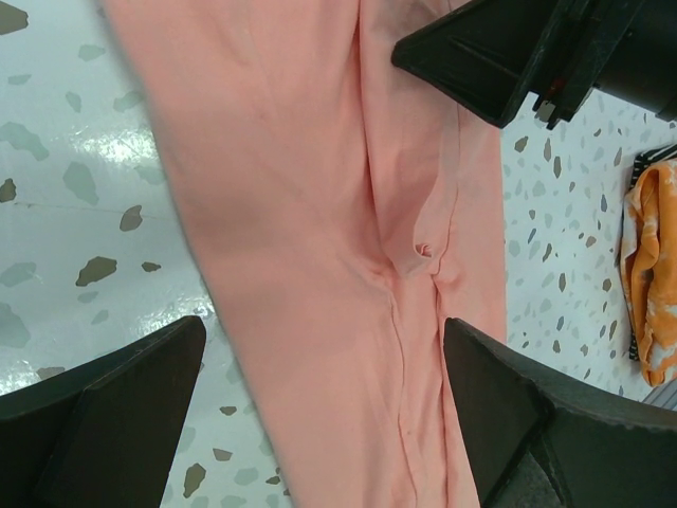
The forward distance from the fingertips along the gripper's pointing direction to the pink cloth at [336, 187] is 124 millimeters.
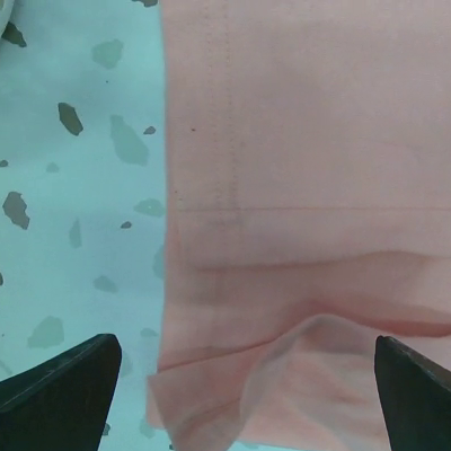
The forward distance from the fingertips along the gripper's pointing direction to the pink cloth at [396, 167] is 63 millimeters.
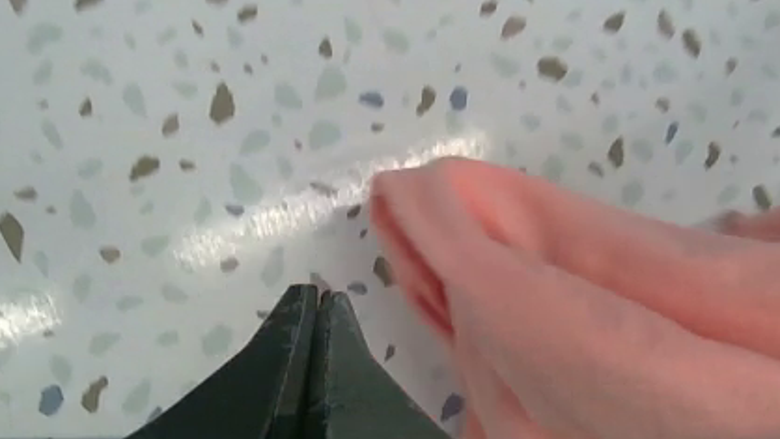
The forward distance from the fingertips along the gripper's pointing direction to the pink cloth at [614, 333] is 65 millimeters.
